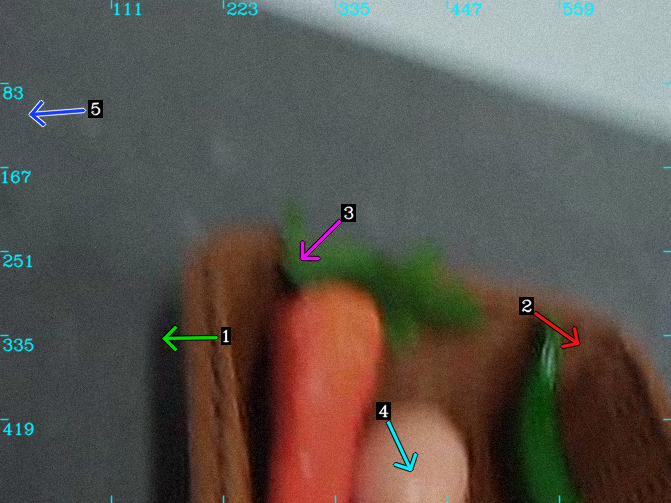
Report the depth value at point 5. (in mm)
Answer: I'd say 570 mm.
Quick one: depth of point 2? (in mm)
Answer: It's about 480 mm away.
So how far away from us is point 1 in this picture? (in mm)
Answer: Depth: 474 mm.
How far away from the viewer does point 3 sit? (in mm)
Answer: Approximately 432 mm.
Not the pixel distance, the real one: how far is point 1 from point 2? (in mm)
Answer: Approximately 172 mm.
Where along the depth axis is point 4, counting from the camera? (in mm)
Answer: I'd say 388 mm.
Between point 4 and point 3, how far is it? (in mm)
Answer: ~92 mm
